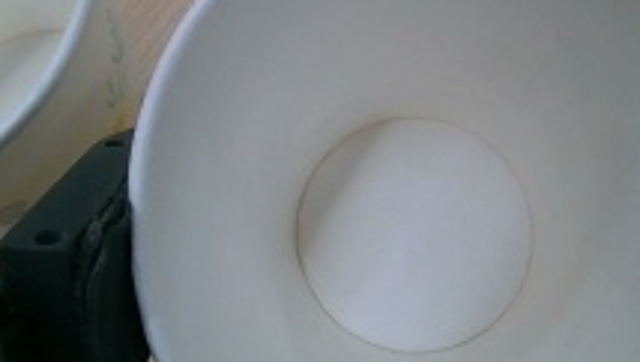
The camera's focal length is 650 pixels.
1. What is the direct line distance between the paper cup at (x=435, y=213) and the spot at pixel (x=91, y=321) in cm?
approximately 8.3 cm
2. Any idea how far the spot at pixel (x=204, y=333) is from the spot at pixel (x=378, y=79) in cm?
approximately 5.8 cm
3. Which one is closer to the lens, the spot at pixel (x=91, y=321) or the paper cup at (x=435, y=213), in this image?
the spot at pixel (x=91, y=321)
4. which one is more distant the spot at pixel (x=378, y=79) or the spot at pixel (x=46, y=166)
the spot at pixel (x=378, y=79)
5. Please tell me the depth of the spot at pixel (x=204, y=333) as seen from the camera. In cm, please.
approximately 8.6 cm
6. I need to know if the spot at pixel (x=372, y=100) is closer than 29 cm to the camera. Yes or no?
yes
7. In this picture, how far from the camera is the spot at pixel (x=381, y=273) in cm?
approximately 13.7 cm
